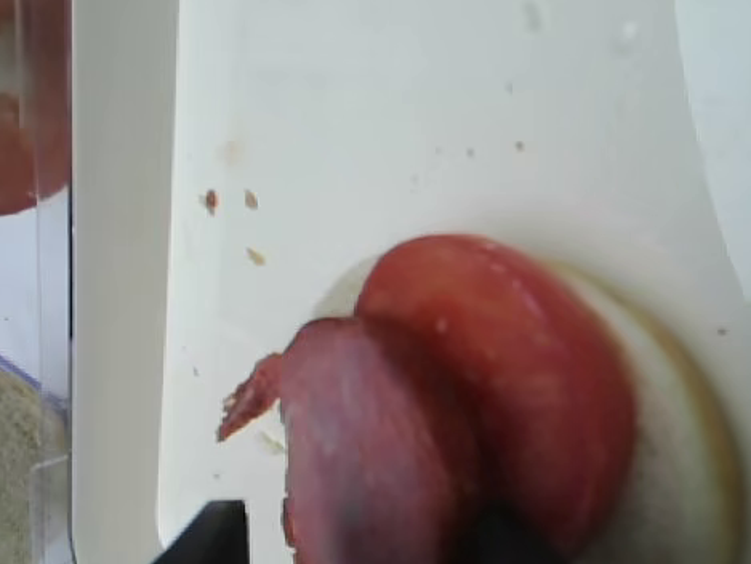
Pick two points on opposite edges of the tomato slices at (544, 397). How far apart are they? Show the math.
Real span ≈ 5.1 cm
Opposite edges: (414, 240), (620, 489)
Span in pixels = √((620 - 414)² + (489 - 240)²) = 323 px
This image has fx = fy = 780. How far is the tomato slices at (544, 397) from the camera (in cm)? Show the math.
Depth = focal length × real span / span in pixels = 780 × 5.1 / 323 = 12.3 cm
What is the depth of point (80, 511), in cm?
23.2
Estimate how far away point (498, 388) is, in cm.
12.4
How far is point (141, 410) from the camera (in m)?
0.231
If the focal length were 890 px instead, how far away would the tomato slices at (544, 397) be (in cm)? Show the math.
Depth = focal length × real span / span in pixels = 890 × 5.1 / 323 = 14.1 cm
